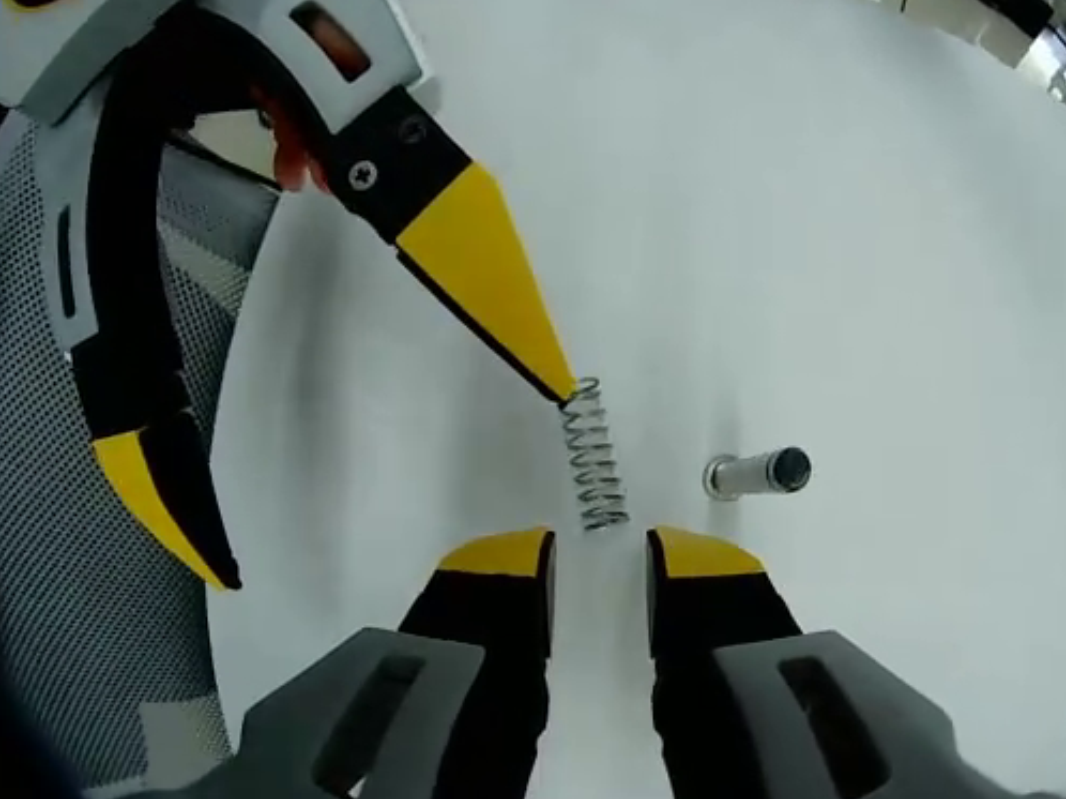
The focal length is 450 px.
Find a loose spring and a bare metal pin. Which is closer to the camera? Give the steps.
Loose spring: pixel (596, 457), depth ≈ 15.5 cm
Bare metal pin: pixel (756, 472), depth ≈ 10.9 cm
Comparison: 10.9 < 15.5
Closer: bare metal pin
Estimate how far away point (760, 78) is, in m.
0.225
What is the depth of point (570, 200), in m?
0.192
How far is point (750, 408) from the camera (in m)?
0.161
